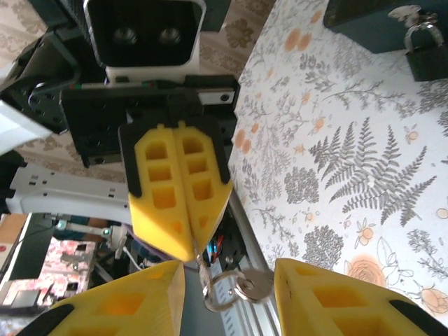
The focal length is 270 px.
Q: Should a helper move the padlock at (424, 55) left or right, as seen here, to put it in line with the gripper?
A: left
Q: If we want the gripper closer to the dark blue box at (367, 19), do we nudge it right or left?
A: right
